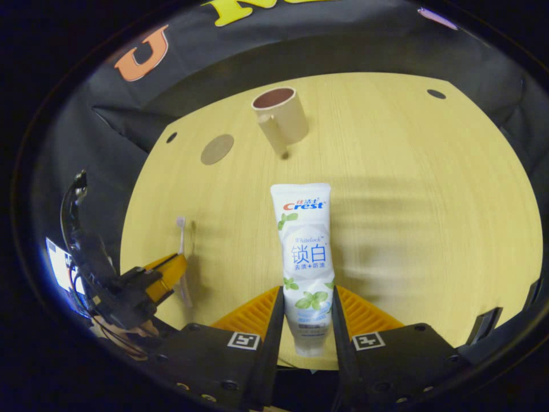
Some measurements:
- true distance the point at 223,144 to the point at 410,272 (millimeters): 450
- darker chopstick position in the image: no darker chopstick visible
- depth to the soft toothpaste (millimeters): 121
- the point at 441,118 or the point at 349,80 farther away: point at 349,80
